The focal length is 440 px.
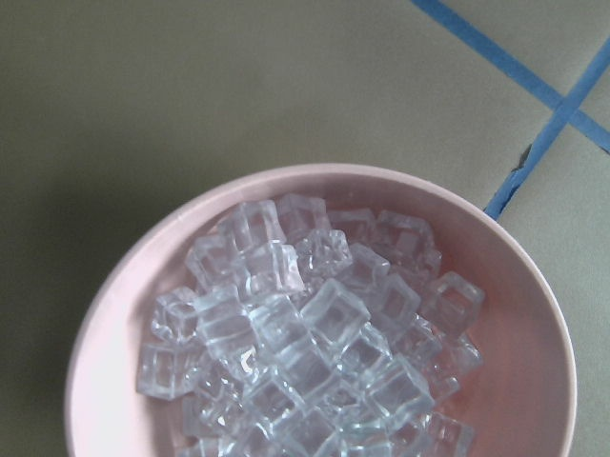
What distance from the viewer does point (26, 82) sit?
0.244 metres

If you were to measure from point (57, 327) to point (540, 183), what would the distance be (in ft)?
0.993

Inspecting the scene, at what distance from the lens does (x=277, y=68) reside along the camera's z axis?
0.823ft

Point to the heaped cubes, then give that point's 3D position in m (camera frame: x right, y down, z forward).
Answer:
(305, 353), at (0.000, 0.058, 0.202)

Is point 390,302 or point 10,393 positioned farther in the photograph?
point 10,393

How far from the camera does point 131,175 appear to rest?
9.99 inches

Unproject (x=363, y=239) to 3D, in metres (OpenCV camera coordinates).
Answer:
(0.028, 0.006, 0.215)

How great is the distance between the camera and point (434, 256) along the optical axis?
0.730 feet

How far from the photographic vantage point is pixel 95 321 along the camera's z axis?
163 mm

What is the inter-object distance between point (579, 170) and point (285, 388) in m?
0.217

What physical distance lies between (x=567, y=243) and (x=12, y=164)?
0.333 meters

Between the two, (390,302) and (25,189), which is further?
(25,189)

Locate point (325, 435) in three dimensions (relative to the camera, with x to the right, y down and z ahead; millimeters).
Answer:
(9, 98, 207)

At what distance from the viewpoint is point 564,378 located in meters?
0.179

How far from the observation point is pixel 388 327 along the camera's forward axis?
0.215 m

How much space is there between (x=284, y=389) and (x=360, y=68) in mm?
179

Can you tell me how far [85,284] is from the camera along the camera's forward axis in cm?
25.9
